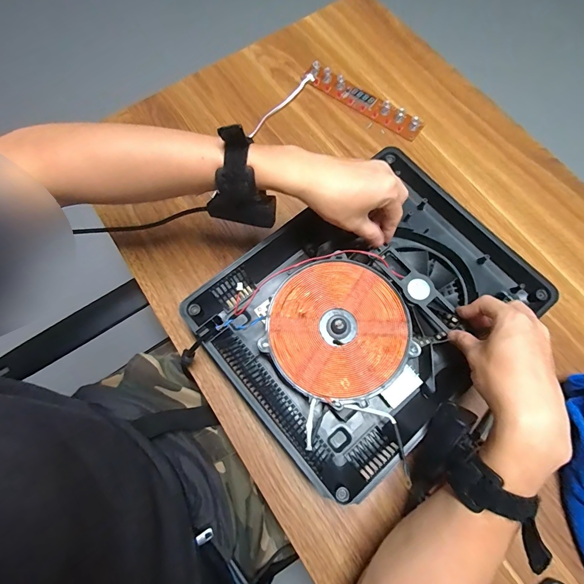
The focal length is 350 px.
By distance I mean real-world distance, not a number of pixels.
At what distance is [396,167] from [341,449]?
35.3 centimetres

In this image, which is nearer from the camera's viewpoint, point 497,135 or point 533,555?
point 533,555

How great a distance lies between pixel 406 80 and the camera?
55.5 cm

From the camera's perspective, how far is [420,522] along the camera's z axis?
1.005 feet

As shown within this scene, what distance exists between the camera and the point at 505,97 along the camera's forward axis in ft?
6.487

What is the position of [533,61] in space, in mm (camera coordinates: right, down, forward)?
(1301, -1242, 1890)

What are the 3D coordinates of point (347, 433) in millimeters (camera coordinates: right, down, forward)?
(62, 158, 391)

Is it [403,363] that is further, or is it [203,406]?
[203,406]

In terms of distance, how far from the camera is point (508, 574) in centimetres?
36.2

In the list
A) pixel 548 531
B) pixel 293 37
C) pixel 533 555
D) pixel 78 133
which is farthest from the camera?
pixel 293 37

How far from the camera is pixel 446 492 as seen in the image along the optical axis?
1.000 feet

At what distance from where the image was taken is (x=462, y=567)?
0.891 feet

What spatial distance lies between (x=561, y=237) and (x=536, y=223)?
0.037 m

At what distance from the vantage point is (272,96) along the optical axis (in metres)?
0.567

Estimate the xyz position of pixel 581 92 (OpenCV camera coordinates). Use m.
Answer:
(1.469, -1.012, 1.777)

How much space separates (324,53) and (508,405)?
22.69 inches

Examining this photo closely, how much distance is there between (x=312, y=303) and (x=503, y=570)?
0.343m

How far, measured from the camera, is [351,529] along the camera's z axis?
1.229ft

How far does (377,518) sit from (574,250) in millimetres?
428

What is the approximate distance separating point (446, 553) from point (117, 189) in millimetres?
414

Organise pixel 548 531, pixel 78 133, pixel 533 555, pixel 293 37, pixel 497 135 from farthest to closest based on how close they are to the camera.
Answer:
1. pixel 293 37
2. pixel 497 135
3. pixel 548 531
4. pixel 78 133
5. pixel 533 555

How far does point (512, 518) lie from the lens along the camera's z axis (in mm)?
265

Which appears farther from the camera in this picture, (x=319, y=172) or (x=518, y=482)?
(x=319, y=172)
